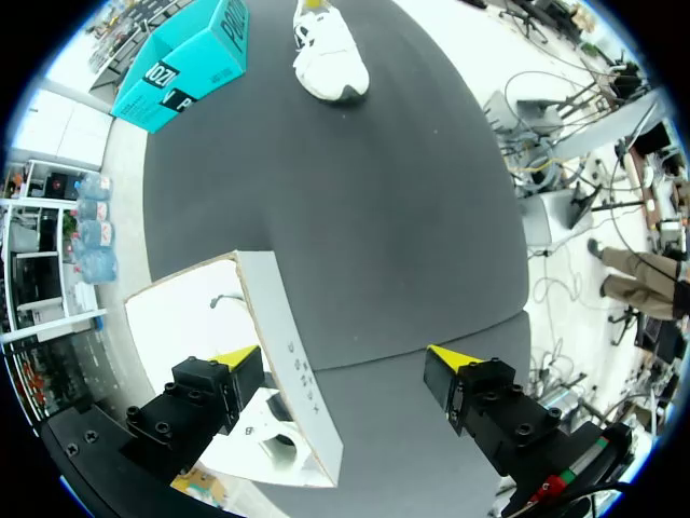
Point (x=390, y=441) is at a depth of 321 millimetres.
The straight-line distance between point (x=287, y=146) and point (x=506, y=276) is 395 millimetres.
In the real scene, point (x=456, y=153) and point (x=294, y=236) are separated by 275 millimetres, point to point.
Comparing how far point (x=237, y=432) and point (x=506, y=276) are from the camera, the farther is point (x=506, y=276).
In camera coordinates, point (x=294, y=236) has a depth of 316 millimetres.
